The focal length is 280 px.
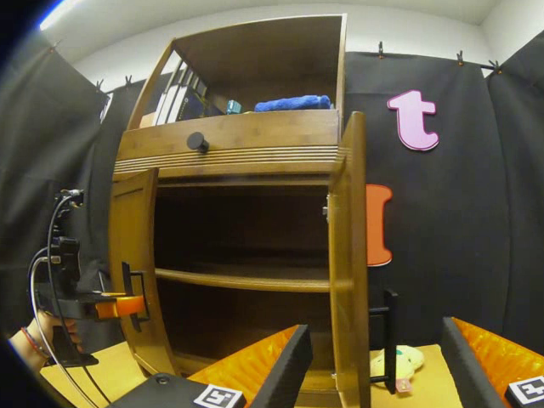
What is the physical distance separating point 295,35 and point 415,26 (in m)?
1.97

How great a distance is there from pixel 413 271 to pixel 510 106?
935 millimetres

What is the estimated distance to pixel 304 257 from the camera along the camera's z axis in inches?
33.94

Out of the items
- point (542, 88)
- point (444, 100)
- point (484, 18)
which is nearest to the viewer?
point (542, 88)

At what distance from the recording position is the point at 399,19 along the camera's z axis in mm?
1830

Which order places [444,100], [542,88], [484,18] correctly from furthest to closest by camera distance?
[484,18]
[444,100]
[542,88]

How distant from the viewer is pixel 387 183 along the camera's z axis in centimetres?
93.0

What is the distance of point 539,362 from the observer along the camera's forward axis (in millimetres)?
49

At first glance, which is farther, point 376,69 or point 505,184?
point 376,69

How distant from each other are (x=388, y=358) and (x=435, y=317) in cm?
79.8

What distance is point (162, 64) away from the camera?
781 millimetres

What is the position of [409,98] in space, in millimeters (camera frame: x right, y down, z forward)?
(541, -522, 960)

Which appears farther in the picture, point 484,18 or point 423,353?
point 484,18

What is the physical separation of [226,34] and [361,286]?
3.218ft

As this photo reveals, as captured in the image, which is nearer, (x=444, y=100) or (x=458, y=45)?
(x=444, y=100)

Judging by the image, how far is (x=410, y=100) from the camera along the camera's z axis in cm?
95.6

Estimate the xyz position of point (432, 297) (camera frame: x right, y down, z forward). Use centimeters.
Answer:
(56.2, 39.9, 81.3)

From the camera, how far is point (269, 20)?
0.72m

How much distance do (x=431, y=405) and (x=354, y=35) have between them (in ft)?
8.83

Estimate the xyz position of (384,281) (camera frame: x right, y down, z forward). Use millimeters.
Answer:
(390, 324, 879)

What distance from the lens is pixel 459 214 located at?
82.9 cm

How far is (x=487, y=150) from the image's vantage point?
835 mm

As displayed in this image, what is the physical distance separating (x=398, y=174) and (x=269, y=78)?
680 millimetres
